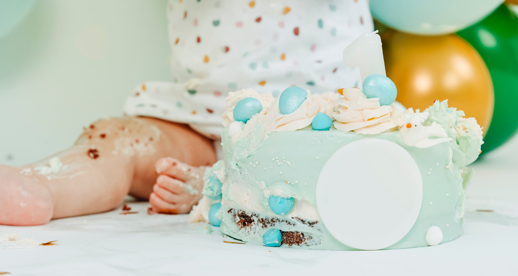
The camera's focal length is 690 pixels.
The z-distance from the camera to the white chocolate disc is 395 mm.
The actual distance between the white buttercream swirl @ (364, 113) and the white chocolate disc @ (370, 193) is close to 46 mm.
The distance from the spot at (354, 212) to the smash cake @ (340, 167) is 27 mm.
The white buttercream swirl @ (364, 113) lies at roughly 395 mm from the camera.
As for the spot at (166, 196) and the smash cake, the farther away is the spot at (166, 196).
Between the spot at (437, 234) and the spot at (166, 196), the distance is 218 mm.
